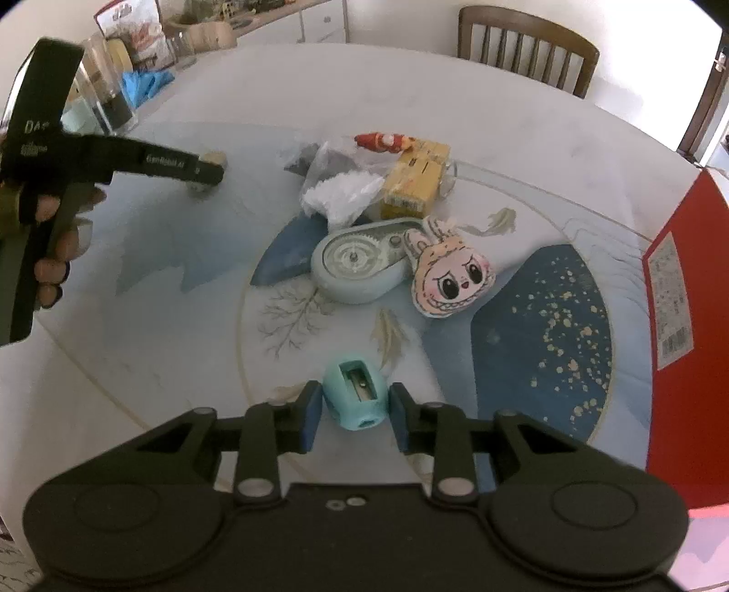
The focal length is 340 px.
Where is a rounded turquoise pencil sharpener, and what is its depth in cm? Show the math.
Position in the image: (356, 397)
Edges: (341, 362), (373, 426)
Size in pixels = sqrt((373 - 341)^2 + (426 - 362)^2) = 72 px
True size ≈ 3.1 cm
Depth = focal length * true size / size in pixels = 340 * 3.1 / 72 = 14.6 cm
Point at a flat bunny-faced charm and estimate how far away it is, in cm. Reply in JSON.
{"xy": [451, 273], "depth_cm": 17.7}
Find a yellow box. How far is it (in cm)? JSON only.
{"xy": [413, 180], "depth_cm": 21.0}
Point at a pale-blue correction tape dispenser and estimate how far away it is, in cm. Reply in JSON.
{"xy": [358, 264], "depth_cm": 19.8}
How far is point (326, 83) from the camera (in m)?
0.36
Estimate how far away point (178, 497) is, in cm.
4.8
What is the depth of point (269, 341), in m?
0.19
